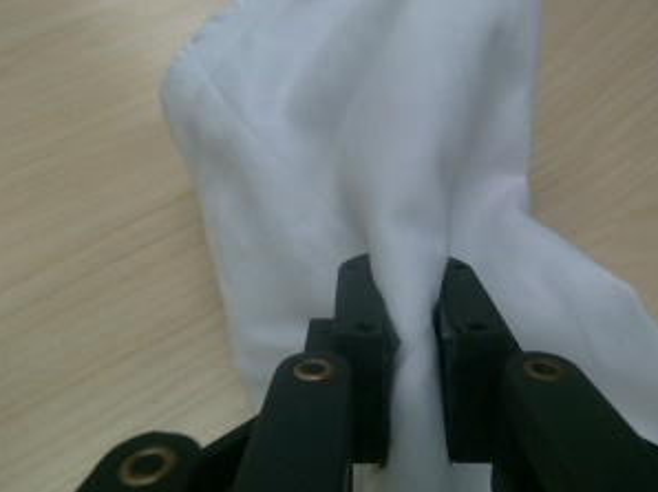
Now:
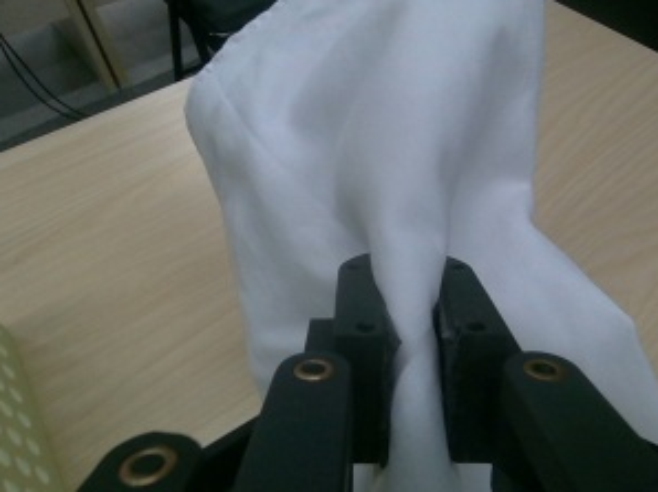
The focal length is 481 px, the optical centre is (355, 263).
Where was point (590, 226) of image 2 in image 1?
[636, 149]
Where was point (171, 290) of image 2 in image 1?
[17, 204]
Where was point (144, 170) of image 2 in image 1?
[12, 38]
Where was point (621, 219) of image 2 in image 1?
out of view
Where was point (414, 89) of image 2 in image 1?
moved
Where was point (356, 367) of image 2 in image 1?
on the gripper
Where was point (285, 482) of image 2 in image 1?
on the gripper
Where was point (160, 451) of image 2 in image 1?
on the gripper
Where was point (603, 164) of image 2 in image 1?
out of view
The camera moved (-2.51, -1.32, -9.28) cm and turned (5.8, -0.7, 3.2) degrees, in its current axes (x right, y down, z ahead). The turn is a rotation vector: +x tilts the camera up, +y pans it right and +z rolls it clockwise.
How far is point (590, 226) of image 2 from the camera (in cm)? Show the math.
In image 1: (636, 149)
Lens distortion: small
Without the rotation = (636, 149) rotated by (-5.8, 0.7, -3.2) degrees = (633, 183)
Shift in x = 633 - 590 = 43 px
Pixels from centre = 633 - 355 = 278 px
Depth = (focal length * move right - pixels from centre * move ahead) / shift = (481 * (-2.51) - 278 * (-9.28)) / 43 = (-1207.31 - (-2579.84)) / 43 = 1372.53 / 43 = 31.9 cm
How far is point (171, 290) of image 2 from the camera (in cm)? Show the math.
In image 1: (17, 204)
Lens distortion: small
Without the rotation = (17, 204) rotated by (-5.8, 0.7, -3.2) degrees = (26, 272)
Shift in x = 26 - 171 = -145 px
Pixels from centre = 26 - 355 = -329 px
Depth = (focal length * move right - pixels from centre * move ahead) / shift = (481 * (-2.51) - (-329) * (-9.28)) / (-145) = (-1207.31 - 3053.12) / (-145) = -4260.43 / (-145) = 29.4 cm
